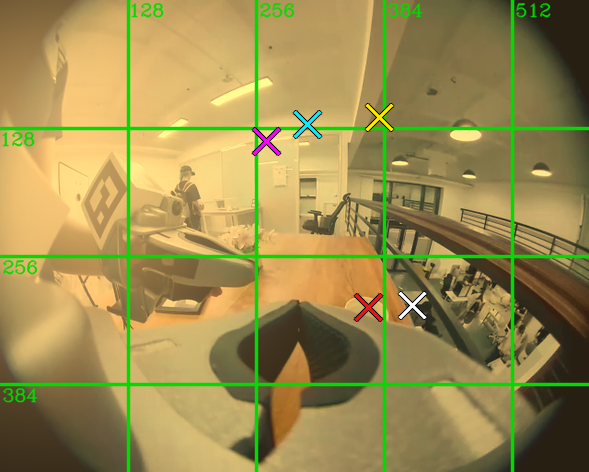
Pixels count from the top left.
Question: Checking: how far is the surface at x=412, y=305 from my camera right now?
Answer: Its depth is about 9.1 ft.

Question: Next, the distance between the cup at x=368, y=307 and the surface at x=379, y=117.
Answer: ~14.7 ft

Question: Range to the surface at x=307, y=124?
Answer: The depth is 8.6 ft.

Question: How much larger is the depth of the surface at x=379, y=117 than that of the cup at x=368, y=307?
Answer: I'd say 8.1 ft.

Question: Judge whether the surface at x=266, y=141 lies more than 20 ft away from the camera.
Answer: No

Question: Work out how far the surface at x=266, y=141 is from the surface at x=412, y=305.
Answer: Close to 18.3 ft.

